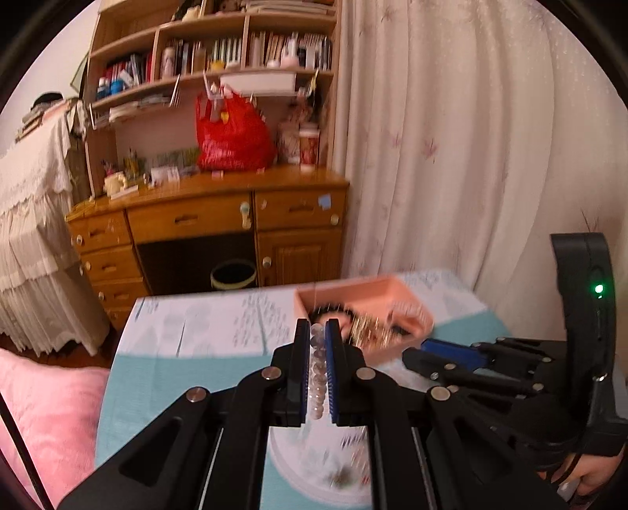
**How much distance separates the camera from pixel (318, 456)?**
19.2 centimeters

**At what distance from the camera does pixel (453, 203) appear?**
47.6 centimeters

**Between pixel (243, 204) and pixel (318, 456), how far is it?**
75.5 centimeters

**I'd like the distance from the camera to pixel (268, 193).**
78.3 centimeters

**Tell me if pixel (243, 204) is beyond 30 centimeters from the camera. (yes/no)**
Yes

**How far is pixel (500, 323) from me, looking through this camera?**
34.7 centimeters

